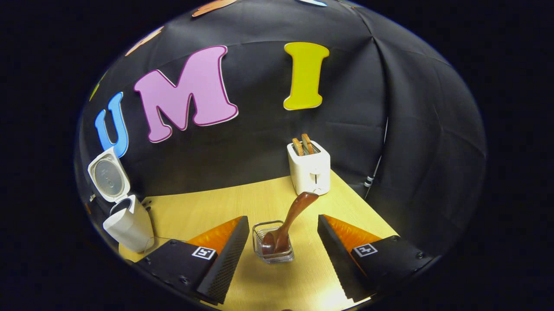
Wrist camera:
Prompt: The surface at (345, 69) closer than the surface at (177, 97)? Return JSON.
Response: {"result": false}

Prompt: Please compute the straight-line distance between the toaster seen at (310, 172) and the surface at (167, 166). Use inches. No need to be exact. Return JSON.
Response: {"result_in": 22}

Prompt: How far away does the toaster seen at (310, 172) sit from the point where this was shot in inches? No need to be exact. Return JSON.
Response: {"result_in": 16}

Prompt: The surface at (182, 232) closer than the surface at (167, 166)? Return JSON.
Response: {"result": true}

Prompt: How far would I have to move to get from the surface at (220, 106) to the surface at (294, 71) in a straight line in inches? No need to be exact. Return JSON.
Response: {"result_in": 10}

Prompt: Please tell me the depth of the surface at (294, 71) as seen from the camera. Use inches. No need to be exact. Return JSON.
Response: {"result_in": 14}

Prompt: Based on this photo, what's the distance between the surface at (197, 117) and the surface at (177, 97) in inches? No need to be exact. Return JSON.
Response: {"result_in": 4}

